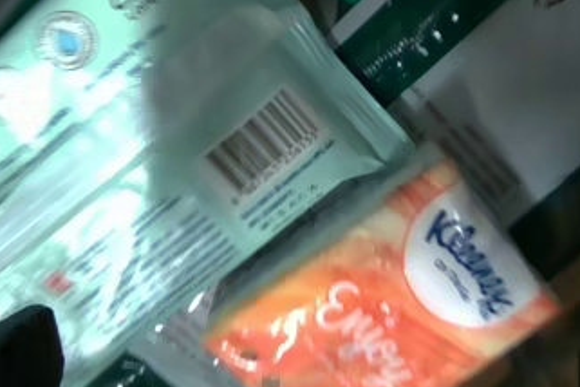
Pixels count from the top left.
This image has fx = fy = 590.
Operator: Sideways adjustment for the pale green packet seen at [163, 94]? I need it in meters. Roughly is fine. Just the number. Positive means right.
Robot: -0.03
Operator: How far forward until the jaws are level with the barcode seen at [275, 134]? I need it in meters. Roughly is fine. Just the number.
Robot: 0.05
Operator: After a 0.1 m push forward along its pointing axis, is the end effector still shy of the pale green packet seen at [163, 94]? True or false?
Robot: false
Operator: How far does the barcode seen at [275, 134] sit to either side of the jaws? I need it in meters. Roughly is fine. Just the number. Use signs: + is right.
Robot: -0.01
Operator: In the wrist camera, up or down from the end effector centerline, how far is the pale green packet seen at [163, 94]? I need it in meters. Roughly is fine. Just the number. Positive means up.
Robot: 0.02
